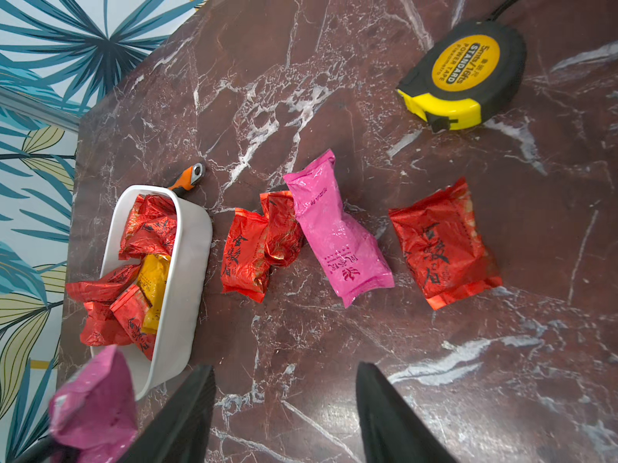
**Which side of the image is free of the tape measure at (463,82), right or left?
A) left
B) right**
A

**In a Cartesian frame with y pointing up over the image, would subtracting the y of the tape measure from the y of the red sachet at (450,261) give a negative or positive number?
A) positive
B) negative**
B

**If the arm jogs its gripper a bit to the left in the camera image, does that move it toward or away from the tape measure?
A) toward
B) away from**
B

